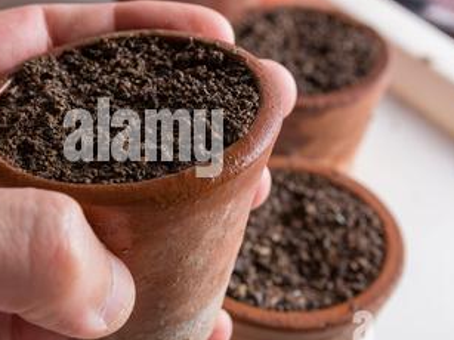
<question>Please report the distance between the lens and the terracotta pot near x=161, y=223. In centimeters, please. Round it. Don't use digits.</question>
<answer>Twenty-five centimetres.</answer>
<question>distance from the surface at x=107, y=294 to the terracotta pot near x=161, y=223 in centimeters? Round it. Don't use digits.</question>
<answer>Two centimetres.</answer>
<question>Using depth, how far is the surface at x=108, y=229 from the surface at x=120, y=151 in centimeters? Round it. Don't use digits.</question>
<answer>Two centimetres.</answer>
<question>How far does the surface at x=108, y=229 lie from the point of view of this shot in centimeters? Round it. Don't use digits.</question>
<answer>Twenty-five centimetres.</answer>
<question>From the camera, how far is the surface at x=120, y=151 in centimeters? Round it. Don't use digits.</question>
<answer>Twenty-five centimetres.</answer>
